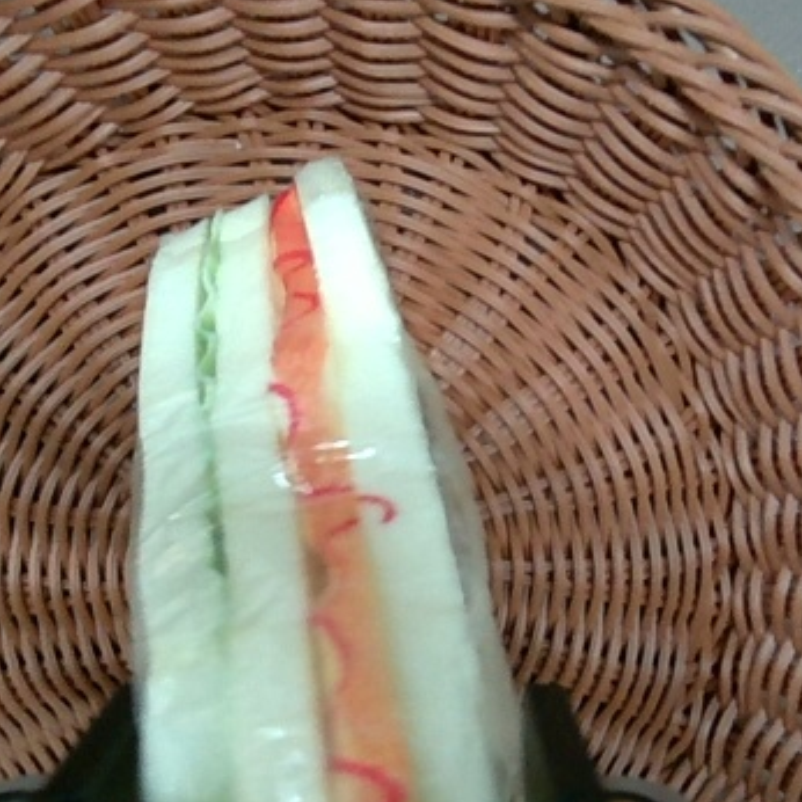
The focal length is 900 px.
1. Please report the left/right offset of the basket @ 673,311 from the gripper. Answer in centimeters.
Approximately 7.5 centimeters to the right.
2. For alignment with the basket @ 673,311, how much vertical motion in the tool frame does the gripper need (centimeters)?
Should be 7.2 centimeters up.
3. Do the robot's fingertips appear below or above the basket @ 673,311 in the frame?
The robot's fingertips appear below the basket @ 673,311 in the frame.
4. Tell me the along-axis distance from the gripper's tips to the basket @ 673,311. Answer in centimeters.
Roughly 6.6 centimeters ahead of the tips.
